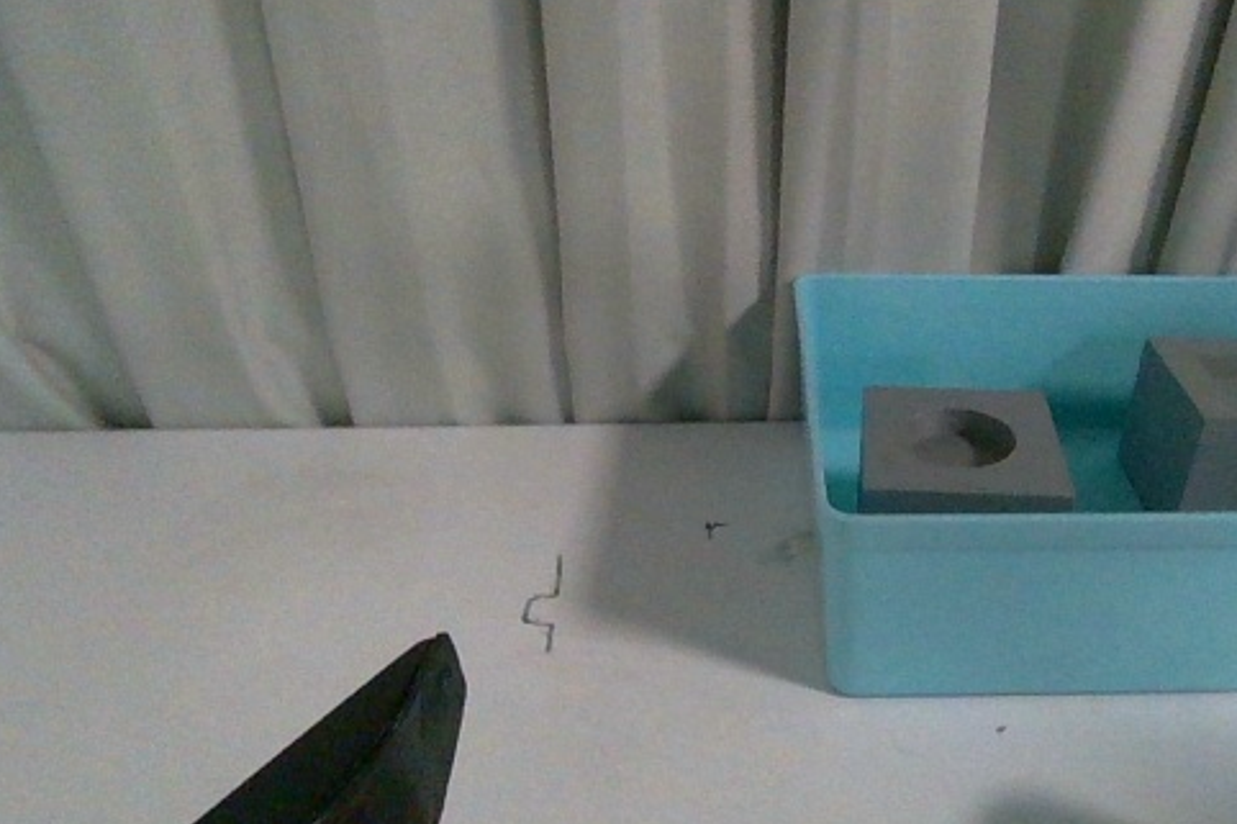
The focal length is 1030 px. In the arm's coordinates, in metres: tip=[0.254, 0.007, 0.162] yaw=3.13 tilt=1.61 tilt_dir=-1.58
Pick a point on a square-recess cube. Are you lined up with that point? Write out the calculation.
Square-recess cube: at (945, 450)
Spot straight below the gripper: below the picture
Error right in the picture ≈ 0.082 m
Error up in the picture ≈ 0.340 m
Picture right, in the arm's axes = (cos(yaw), sin(yaw)) = (cos(3.13), sin(3.13)) = (-1.000, 0.012)
Picture up, in the arm's axes = (-sin(yaw), cos(yaw)) = (-0.012, -1.000)
Move = error right * picture right + error up * picture up = 0.082 * (-1.000, 0.012) + 0.340 * (-0.012, -1.000) = (-0.086, -0.339) m
New position = tip + move = (0.254, 0.007) + (-0.086, -0.339) = (0.168, -0.332) m
Distance to move = sqrt((-0.086)^2 + (-0.339)^2) = 0.350 m
Lined up (within 0.02 m)? 0.350 >= 0.02, so no
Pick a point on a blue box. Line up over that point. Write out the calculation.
Blue box: at (1120, 622)
Spot straight below the gripper: below the picture
Error right in the picture ≈ 0.144 m
Error up in the picture ≈ 0.255 m
Picture right, in the arm's axes = (cos(yaw), sin(yaw)) = (cos(3.13), sin(3.13)) = (-1.000, 0.012)
Picture up, in the arm's axes = (-sin(yaw), cos(yaw)) = (-0.012, -1.000)
Move = error right * picture right + error up * picture up = 0.144 * (-1.000, 0.012) + 0.255 * (-0.012, -1.000) = (-0.147, -0.253) m
New position = tip + move = (0.254, 0.007) + (-0.147, -0.253) = (0.107, -0.246) m
Distance to move = sqrt((-0.147)^2 + (-0.253)^2) = 0.293 m
Already lined up (within 0.02 m)? 0.293 >= 0.02, so no
